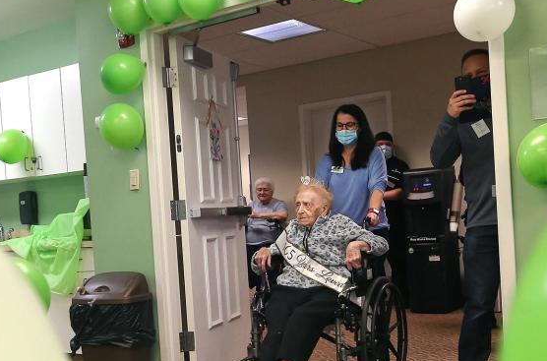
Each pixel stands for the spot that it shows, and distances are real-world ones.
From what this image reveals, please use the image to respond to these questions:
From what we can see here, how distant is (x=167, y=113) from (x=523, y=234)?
197 cm

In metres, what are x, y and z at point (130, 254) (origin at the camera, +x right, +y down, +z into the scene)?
(-0.83, 0.43, 3.67)

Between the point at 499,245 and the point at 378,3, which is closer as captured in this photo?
the point at 499,245

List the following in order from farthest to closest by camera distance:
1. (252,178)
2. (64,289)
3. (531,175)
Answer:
1. (252,178)
2. (64,289)
3. (531,175)

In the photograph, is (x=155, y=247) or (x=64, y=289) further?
(x=64, y=289)

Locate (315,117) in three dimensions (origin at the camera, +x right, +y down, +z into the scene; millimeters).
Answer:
(493, -744, 7637)

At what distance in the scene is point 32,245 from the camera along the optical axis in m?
4.48

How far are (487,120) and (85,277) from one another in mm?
2806

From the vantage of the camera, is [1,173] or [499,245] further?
[1,173]

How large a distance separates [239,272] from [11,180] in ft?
8.10

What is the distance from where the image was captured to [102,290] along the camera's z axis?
3.44m

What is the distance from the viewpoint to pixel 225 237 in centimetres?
396

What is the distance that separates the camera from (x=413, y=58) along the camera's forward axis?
6.82 meters

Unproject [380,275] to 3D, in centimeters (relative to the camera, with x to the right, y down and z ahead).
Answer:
(52, 47, 311)

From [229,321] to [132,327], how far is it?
2.37 ft

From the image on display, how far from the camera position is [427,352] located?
12.9ft

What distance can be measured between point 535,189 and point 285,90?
17.6 ft

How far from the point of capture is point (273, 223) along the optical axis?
20.9ft

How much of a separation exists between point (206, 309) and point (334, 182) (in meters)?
1.04

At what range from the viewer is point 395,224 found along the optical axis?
6.00 meters

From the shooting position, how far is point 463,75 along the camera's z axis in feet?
9.89

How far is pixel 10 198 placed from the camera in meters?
5.73

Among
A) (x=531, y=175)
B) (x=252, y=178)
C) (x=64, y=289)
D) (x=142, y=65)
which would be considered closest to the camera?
(x=531, y=175)
